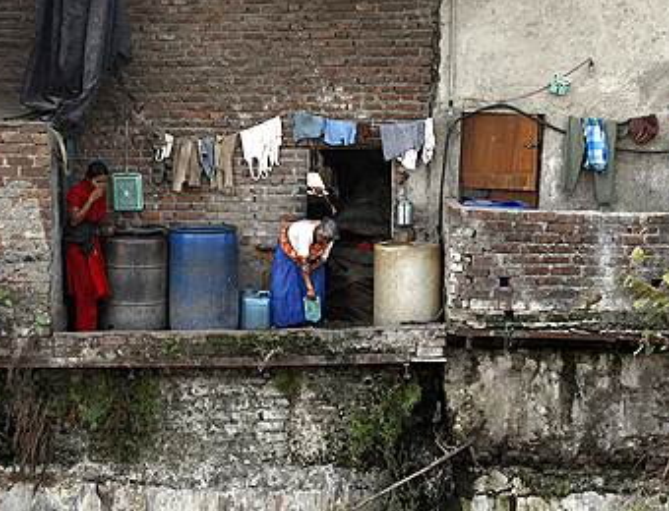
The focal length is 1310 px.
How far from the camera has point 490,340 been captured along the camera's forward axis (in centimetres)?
922

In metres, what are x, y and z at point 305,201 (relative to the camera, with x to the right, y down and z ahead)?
(-0.22, -0.41, 9.96)

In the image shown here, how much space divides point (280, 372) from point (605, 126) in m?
2.97

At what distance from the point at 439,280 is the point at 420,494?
4.98 ft

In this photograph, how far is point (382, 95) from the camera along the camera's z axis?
32.3 ft

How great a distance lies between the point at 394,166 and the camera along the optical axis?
988cm

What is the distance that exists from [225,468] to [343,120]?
2705 mm

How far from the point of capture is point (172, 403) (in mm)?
9199

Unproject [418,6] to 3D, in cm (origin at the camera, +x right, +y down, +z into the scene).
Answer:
(61, -183, 975)

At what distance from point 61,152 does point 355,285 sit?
8.56ft

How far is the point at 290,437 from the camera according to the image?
935cm

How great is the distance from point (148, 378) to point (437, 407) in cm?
206

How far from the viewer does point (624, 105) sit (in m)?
9.87

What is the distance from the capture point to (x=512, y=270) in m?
9.08

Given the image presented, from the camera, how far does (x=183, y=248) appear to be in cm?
930

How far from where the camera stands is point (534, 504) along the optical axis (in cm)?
936

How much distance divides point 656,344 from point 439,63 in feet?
8.34

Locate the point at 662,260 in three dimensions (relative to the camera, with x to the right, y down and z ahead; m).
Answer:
(2.20, 0.03, 9.14)
